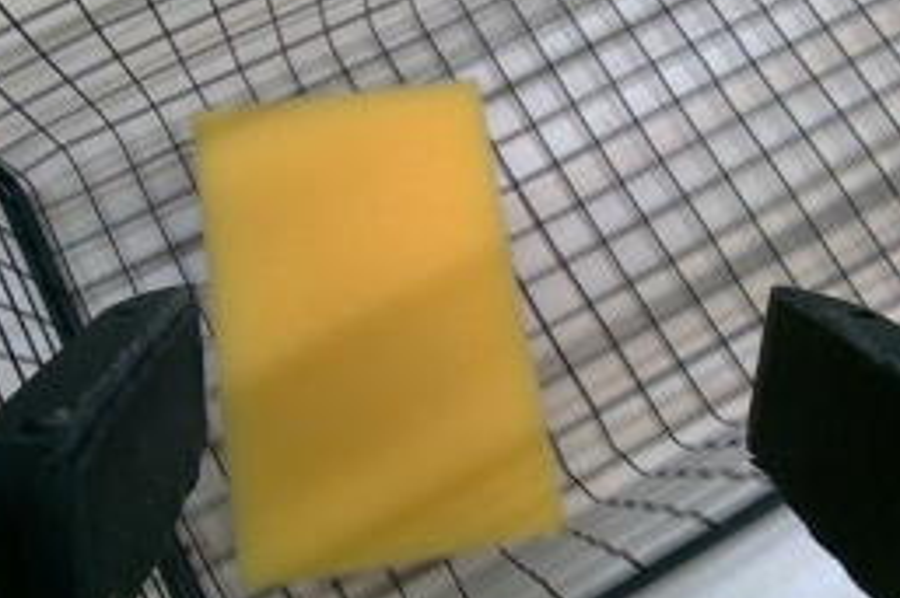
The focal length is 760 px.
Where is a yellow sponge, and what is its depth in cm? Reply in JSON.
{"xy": [390, 452], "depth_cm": 16.1}
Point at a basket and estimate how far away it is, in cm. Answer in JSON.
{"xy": [807, 57], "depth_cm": 21.9}
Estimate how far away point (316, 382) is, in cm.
16.4
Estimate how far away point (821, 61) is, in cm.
21.9
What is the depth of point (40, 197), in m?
0.206
